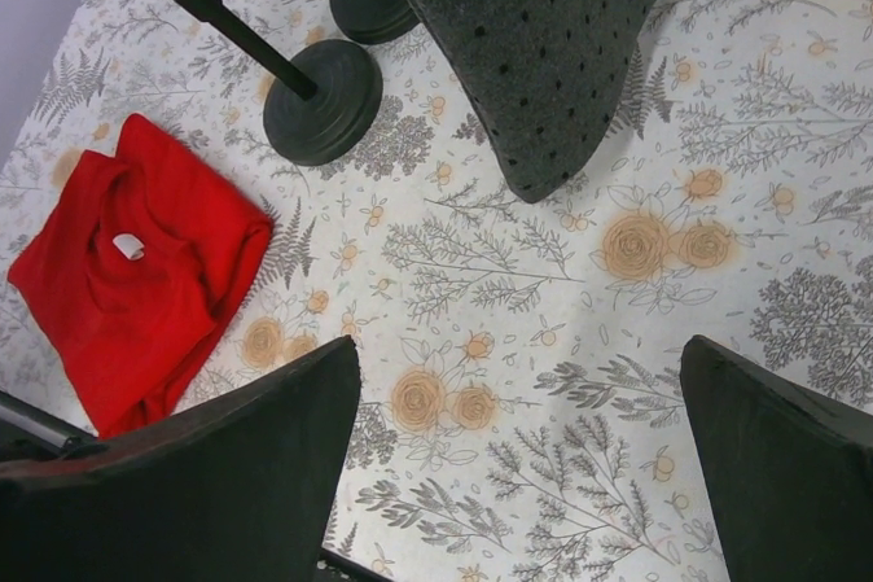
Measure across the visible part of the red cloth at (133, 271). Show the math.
Physical size ≈ 20.5 cm
Edge pixels: (67, 372), (205, 165)
Apparent size = sqrt((205 - 67)^2 + (372 - 165)^2) = 249 px
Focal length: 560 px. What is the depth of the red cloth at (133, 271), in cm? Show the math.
Distance = focal length * physical size / apparent size = 560 * 20.5 / 249 = 46.1 cm
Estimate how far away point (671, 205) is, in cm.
34.3
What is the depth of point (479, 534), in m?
0.331
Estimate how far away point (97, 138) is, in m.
0.581
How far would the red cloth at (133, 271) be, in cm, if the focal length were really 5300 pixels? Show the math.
Distance = focal length * physical size / apparent size = 5300 * 20.5 / 249 = 436.3 cm
